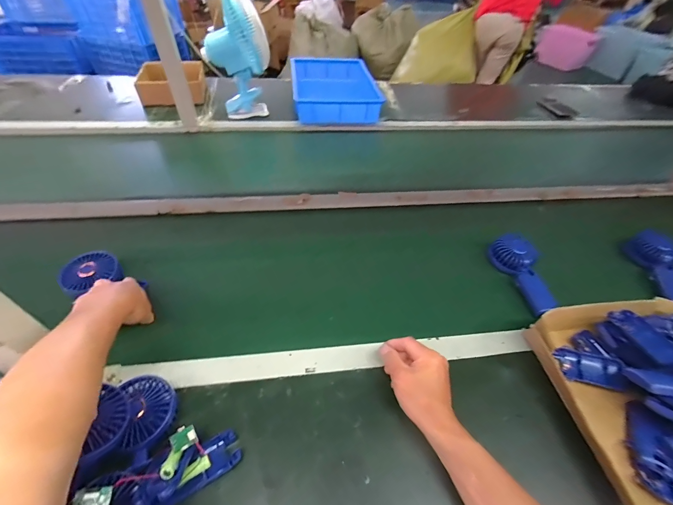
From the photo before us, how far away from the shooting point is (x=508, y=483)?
13.59 inches

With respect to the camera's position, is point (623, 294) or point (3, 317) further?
point (623, 294)

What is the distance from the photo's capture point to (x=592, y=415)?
44.5cm

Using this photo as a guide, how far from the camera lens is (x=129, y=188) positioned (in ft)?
3.109

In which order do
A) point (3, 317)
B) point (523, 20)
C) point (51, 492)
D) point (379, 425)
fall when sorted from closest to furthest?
1. point (51, 492)
2. point (3, 317)
3. point (379, 425)
4. point (523, 20)

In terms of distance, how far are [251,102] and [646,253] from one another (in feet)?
3.757

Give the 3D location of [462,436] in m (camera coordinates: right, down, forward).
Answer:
(0.150, 0.218, 0.373)

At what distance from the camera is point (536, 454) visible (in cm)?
42.0

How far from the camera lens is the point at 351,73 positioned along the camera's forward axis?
1244 millimetres

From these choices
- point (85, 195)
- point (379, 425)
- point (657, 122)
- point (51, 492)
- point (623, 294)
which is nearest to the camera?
point (51, 492)

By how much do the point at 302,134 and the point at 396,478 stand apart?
3.295ft

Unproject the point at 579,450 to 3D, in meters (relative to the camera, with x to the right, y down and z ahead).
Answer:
(0.319, 0.260, 0.413)

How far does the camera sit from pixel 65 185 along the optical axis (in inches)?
33.46

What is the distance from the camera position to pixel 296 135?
109.7cm

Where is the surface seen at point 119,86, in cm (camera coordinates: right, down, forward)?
(-79.5, -60.7, 115.2)

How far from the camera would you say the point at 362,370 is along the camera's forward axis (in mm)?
474

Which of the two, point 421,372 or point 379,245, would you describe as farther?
point 379,245

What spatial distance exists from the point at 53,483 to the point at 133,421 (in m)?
0.188

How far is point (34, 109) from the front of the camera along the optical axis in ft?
3.359

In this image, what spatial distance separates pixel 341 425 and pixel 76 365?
1.011ft

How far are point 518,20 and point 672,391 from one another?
2395 millimetres

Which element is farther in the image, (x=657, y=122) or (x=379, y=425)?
(x=657, y=122)

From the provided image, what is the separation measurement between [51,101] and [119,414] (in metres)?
1.212
